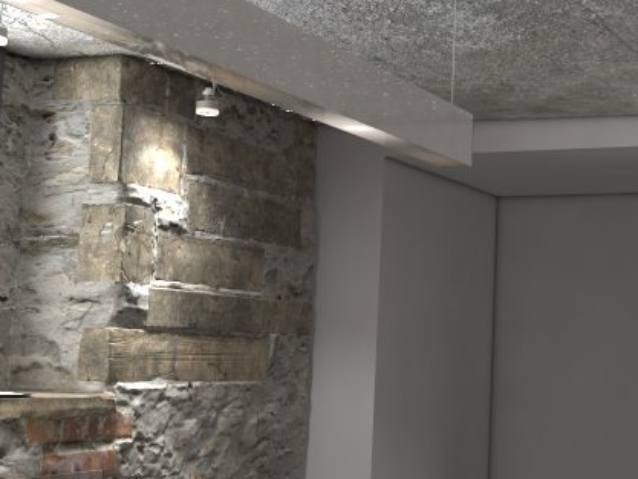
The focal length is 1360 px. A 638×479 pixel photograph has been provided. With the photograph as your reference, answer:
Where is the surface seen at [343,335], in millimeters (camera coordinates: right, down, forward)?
(101, 385, 5482)

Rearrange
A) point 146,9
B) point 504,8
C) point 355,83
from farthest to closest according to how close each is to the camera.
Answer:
point 504,8
point 355,83
point 146,9

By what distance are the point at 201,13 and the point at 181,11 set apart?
0.05m

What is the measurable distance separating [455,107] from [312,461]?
2973 millimetres

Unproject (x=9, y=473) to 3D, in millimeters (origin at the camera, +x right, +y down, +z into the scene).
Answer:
(-843, 641, 3885)

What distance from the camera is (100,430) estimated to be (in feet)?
14.0

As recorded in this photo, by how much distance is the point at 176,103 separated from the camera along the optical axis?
15.2ft

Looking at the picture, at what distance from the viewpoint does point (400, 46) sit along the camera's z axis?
409 centimetres

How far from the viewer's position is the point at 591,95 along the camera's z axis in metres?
4.69

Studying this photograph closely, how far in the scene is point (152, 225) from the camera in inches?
178

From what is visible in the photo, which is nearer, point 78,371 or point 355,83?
point 355,83

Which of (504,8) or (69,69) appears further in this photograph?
(69,69)

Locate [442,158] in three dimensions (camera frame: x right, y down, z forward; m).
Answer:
(0.25, -0.17, 2.76)

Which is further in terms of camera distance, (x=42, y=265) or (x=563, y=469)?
(x=563, y=469)

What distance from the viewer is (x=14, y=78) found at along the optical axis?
4483 mm

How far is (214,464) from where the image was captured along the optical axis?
4865 millimetres

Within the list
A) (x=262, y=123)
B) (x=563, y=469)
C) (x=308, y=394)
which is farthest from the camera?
(x=563, y=469)

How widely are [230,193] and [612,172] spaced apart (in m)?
1.74

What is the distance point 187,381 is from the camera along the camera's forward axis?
186 inches

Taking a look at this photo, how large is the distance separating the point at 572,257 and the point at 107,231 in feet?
9.21

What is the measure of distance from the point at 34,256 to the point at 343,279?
4.70ft

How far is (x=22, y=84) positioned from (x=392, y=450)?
2127 millimetres

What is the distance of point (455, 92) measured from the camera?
477 centimetres
